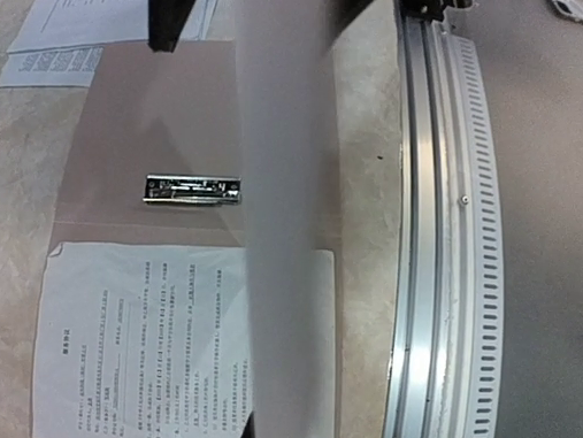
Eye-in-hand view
The depth of the spot at pixel (46, 148) is 0.40 m.
The spot at pixel (544, 105) and the spot at pixel (557, 410) sit about 0.42 m from each other.
A string stretched from the spot at pixel (252, 353) to the spot at pixel (46, 148) would measure 0.33 m.
The distance between the camera and the spot at pixel (199, 409) comes out to 0.32 m.
Between the spot at pixel (544, 105) and the spot at pixel (557, 410), the one that comes first in depth is the spot at pixel (557, 410).
